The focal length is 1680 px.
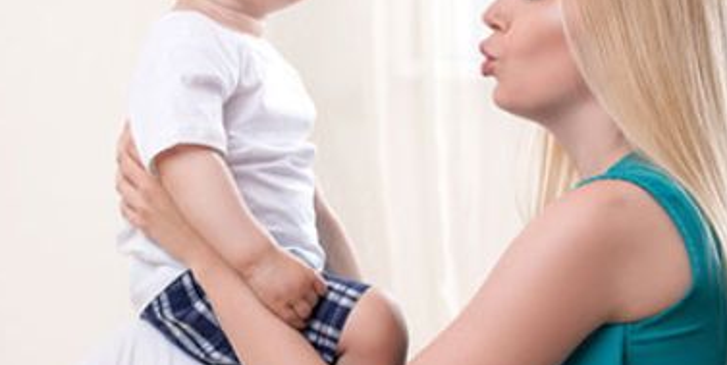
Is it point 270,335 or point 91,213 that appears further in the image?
point 91,213

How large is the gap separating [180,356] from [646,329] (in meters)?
0.43

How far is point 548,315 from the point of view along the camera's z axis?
47.9 inches

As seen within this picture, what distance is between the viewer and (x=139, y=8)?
12.6 feet

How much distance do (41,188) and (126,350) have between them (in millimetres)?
2457

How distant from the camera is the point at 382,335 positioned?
148 cm

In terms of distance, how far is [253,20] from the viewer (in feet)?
6.21

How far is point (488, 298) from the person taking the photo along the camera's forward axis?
124cm

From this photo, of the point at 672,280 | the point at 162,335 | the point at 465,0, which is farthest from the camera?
the point at 465,0

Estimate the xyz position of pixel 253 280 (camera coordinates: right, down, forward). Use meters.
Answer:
(-0.10, 0.09, 1.55)

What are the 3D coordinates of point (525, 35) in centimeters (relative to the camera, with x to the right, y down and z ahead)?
(13, -12, 138)

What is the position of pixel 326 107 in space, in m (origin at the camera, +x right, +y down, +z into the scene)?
(-0.08, -0.16, 3.67)

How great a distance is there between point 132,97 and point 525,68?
1.60 ft

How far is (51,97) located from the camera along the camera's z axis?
3866 millimetres

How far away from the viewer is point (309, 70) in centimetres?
367

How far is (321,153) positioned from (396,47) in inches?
11.2

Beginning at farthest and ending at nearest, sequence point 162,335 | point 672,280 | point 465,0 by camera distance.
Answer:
point 465,0 → point 162,335 → point 672,280

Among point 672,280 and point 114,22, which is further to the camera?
point 114,22

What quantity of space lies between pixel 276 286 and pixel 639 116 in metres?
0.39

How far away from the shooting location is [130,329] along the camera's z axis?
1.51 metres

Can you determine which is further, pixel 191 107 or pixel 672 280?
pixel 191 107

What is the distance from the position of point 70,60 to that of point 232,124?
2.18 meters

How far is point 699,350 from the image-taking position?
127 centimetres
